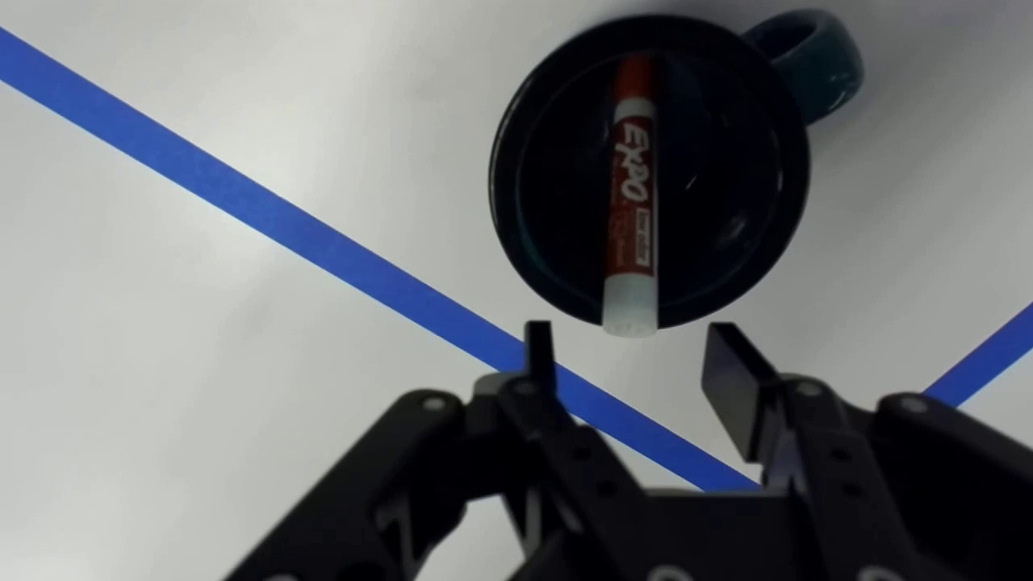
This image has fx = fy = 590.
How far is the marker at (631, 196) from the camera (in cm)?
20.1
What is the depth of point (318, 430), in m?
0.359
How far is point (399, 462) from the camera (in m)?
0.100
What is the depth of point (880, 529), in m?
0.078
